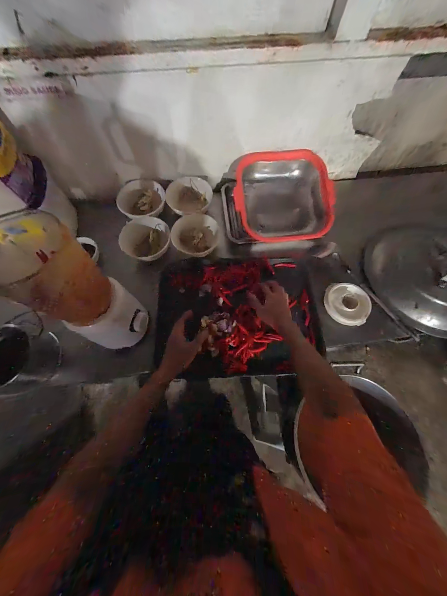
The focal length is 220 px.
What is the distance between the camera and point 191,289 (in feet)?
2.034

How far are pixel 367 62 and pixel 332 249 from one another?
0.458m

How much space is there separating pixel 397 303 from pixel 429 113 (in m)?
0.643

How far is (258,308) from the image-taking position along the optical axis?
23.84 inches

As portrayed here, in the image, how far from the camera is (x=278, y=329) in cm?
58.2

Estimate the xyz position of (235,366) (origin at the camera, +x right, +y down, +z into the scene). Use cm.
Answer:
(3.2, 17.6, 55.7)

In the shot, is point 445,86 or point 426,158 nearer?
point 445,86

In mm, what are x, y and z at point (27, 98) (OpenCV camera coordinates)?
(-458, -466, 502)

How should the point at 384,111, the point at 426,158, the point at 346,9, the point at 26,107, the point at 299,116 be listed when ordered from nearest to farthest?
the point at 346,9 < the point at 26,107 < the point at 299,116 < the point at 384,111 < the point at 426,158

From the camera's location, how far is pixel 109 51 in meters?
0.482

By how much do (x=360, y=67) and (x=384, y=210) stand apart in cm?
37.5

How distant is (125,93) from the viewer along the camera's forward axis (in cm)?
54.5

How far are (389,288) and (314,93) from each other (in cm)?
58.5

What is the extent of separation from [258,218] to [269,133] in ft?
0.808

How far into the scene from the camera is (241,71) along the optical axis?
532mm

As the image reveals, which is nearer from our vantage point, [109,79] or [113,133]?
[109,79]

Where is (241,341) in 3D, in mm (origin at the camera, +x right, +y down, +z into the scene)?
(49, 117, 577)

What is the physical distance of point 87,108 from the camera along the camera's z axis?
548 mm

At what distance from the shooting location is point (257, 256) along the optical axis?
70.1 centimetres

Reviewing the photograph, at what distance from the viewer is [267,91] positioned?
567mm

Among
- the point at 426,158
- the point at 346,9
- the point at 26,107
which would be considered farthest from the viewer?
the point at 426,158

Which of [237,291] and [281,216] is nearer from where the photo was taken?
[237,291]

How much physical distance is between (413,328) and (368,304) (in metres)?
0.157
